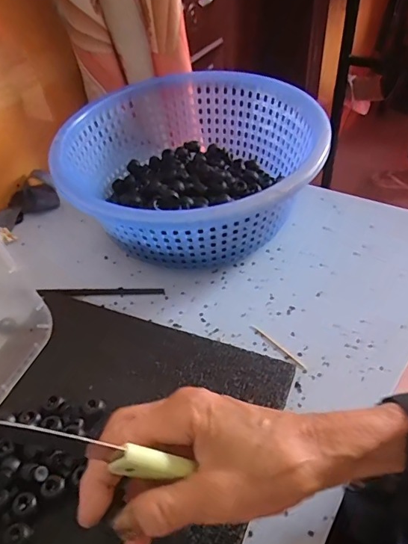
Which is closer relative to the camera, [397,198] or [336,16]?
[336,16]

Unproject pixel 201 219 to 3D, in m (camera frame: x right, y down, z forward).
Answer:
(-0.002, -0.044, 0.368)

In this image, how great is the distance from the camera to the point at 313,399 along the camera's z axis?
0.35 m

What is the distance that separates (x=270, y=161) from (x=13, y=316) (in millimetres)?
343

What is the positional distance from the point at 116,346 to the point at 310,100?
1.057 feet

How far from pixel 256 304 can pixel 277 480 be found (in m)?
0.22

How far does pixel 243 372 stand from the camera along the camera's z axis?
1.168 feet

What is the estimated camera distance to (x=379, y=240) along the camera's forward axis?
463 mm

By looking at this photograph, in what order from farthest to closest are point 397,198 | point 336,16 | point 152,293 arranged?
point 397,198
point 336,16
point 152,293

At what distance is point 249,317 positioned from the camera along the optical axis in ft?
1.33

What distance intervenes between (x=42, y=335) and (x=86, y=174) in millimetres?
197

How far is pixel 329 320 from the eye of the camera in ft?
1.30

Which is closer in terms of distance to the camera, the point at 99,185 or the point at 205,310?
the point at 205,310

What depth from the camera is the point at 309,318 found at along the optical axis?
1.314 ft

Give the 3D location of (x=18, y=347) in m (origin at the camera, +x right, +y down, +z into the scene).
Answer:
(-0.162, 0.066, 0.384)

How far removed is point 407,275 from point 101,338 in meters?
0.30

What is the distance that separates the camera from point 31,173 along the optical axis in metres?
0.55

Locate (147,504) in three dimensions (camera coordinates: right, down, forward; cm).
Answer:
(-2.8, 11.3, 21.6)

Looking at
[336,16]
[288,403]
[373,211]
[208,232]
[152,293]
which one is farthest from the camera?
[336,16]

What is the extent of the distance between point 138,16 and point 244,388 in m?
0.44

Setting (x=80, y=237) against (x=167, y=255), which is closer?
(x=167, y=255)

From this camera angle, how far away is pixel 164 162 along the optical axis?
22.40 inches

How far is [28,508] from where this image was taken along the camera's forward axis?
0.29 metres
